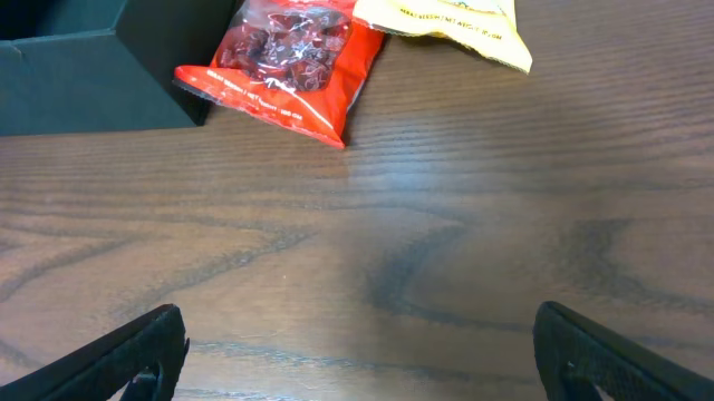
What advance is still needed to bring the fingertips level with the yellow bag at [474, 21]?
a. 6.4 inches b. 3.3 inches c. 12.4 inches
a.
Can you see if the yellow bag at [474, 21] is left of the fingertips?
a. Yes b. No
b.
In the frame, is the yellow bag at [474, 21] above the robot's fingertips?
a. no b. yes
b.
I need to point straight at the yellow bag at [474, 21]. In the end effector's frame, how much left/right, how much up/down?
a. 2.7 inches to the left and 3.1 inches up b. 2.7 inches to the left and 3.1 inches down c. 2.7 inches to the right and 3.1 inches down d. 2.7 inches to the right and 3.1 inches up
d.
